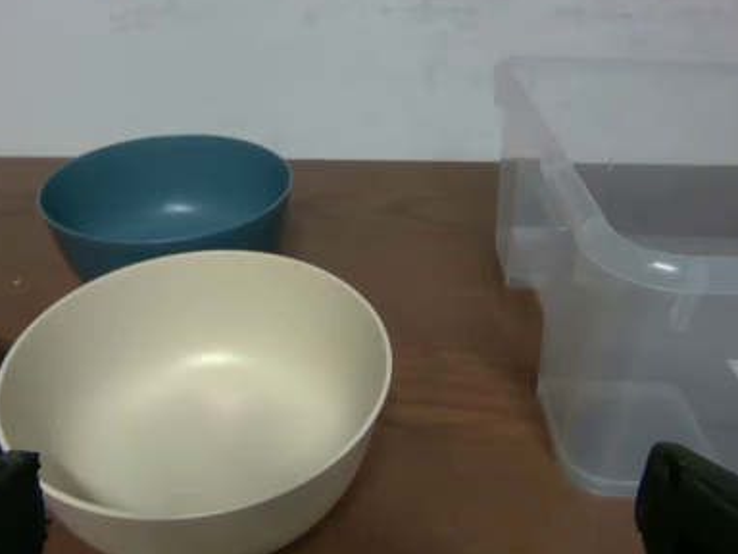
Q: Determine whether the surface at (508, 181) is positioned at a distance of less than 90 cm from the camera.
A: Yes.
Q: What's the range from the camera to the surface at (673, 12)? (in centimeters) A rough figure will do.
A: 53 cm.
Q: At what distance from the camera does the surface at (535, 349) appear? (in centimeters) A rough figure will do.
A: 38 cm.
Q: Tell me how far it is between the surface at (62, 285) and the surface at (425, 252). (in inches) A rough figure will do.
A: 10 in.
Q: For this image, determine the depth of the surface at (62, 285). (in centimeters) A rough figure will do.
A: 41 cm.
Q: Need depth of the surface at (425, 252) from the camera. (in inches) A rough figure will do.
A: 18 in.
